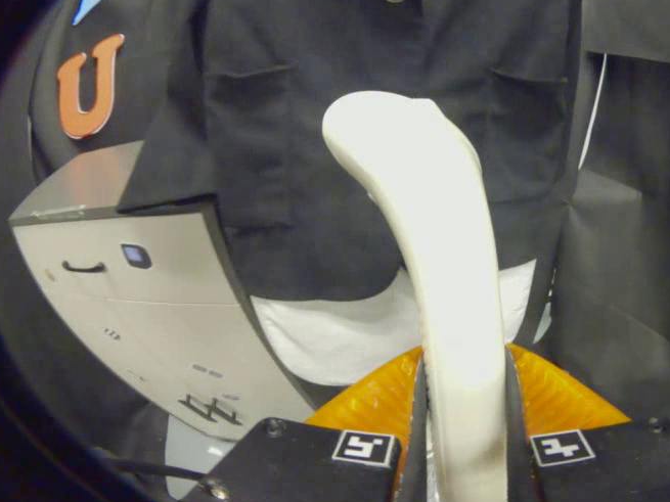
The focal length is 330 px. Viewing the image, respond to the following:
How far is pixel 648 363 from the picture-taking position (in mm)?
595

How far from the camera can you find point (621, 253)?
641mm

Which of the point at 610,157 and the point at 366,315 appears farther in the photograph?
the point at 610,157

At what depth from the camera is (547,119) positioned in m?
0.25

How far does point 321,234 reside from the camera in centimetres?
30.7

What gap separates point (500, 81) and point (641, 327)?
3.036ft

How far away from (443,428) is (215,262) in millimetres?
321

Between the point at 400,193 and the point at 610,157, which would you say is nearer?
the point at 400,193

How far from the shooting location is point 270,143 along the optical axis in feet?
0.86

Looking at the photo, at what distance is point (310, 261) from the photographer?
0.32 m

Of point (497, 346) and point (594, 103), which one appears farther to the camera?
point (594, 103)

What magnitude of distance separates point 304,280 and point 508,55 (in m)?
0.32

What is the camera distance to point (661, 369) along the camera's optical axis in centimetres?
54.2

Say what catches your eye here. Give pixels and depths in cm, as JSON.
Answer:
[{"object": "steamer", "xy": [433, 253], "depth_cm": 11.5}, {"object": "shirt", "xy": [354, 36], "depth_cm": 22.2}]

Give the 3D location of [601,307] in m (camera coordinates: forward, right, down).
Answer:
(0.755, 0.787, 0.232)

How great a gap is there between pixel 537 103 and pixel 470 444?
32.3cm

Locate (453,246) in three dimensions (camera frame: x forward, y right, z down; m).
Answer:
(0.114, 0.043, -0.001)

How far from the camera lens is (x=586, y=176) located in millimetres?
697
